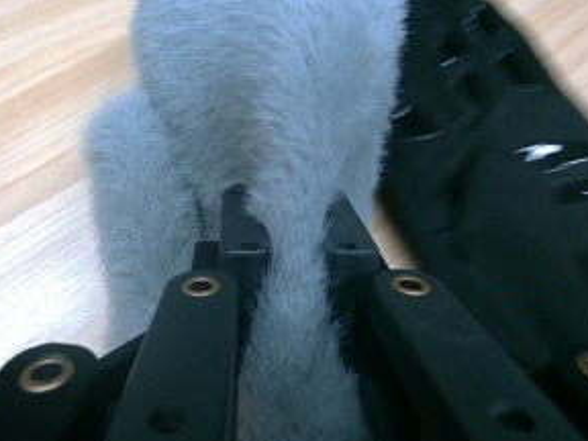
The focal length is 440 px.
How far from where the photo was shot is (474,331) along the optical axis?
0.067 m

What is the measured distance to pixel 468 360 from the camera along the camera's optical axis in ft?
0.198

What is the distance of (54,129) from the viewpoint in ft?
0.526

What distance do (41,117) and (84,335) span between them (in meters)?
0.087

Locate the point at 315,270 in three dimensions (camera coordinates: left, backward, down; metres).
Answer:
(-0.004, -0.089, 0.010)

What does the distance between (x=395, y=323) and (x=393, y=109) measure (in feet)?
0.369

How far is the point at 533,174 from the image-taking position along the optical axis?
0.549 feet

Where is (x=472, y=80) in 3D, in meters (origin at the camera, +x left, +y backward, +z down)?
(-0.067, -0.176, -0.053)

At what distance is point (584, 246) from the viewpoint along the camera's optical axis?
0.540 feet

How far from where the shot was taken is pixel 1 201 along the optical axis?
14.6 cm

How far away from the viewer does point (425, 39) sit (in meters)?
0.180

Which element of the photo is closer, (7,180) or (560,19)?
(7,180)

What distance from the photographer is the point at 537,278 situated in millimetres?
150

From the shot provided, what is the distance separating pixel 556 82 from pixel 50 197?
201 mm

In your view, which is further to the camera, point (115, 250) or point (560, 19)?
point (560, 19)

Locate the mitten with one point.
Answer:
[266, 115]

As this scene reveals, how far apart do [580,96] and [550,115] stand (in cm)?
3.9

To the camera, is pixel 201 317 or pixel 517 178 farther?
pixel 517 178
